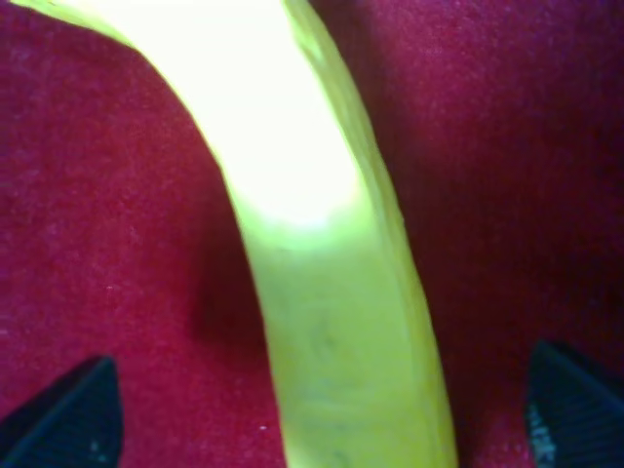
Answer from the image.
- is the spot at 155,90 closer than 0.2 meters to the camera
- Yes
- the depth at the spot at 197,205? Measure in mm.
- 129 millimeters
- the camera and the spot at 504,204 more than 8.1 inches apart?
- No
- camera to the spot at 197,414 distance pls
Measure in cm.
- 13.0 centimeters
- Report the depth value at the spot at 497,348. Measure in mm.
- 114 millimeters
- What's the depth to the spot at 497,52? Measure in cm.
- 11.3 centimeters
